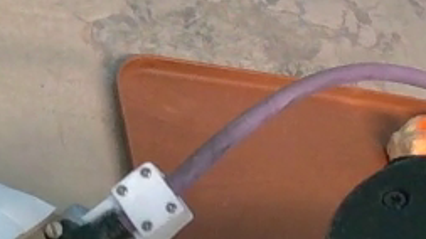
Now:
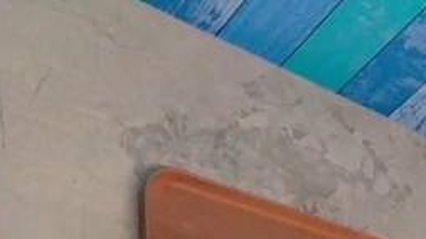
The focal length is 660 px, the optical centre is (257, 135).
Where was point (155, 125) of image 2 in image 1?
[118, 15]
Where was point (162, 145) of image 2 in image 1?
[129, 34]
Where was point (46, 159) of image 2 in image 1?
[8, 68]
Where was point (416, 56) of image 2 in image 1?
out of view
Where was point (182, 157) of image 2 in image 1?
[152, 42]
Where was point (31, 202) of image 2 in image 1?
[1, 114]
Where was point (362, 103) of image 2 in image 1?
out of view
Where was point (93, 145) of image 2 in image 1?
[55, 46]
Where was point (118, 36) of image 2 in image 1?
out of view
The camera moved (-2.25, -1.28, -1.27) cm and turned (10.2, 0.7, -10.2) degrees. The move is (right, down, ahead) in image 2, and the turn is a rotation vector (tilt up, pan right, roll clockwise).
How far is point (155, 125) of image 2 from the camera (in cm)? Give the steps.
In image 1: (118, 15)
Lens distortion: small
With the camera's turn undone = (118, 15) rotated by (-10.2, -0.7, 10.2) degrees = (125, 110)
Shift in x = 125 - 155 = -30 px
Pixels from centre = 125 - 257 = -132 px
Depth = (focal length * move right - pixels from centre * move ahead) / shift = (660 * (-2.25) - (-132) * (-1.27)) / (-30) = (-1485 - 167.64) / (-30) = -1652.64 / (-30) = 55.1 cm
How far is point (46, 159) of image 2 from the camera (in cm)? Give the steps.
In image 1: (8, 68)
Lens distortion: small
With the camera's turn undone = (8, 68) rotated by (-10.2, -0.7, 10.2) degrees = (6, 142)
Shift in x = 6 - 46 = -40 px
Pixels from centre = 6 - 257 = -251 px
Depth = (focal length * move right - pixels from centre * move ahead) / shift = (660 * (-2.25) - (-251) * (-1.27)) / (-40) = (-1485 - 318.77) / (-40) = -1803.77 / (-40) = 45.1 cm
